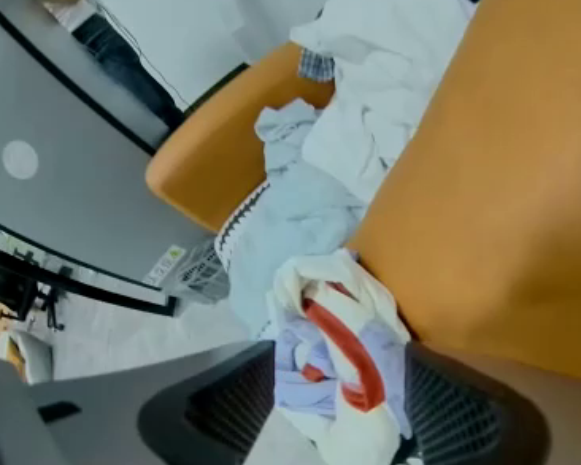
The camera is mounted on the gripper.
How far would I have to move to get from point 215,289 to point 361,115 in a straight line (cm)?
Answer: About 74.4 centimeters
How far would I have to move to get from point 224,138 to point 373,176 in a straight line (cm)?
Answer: About 26.9 centimeters
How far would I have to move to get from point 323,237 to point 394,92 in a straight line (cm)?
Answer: About 20.2 centimeters
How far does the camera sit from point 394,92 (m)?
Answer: About 0.239 meters
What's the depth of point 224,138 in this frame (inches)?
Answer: About 15.8 inches
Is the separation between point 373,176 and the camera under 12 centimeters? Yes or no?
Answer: No
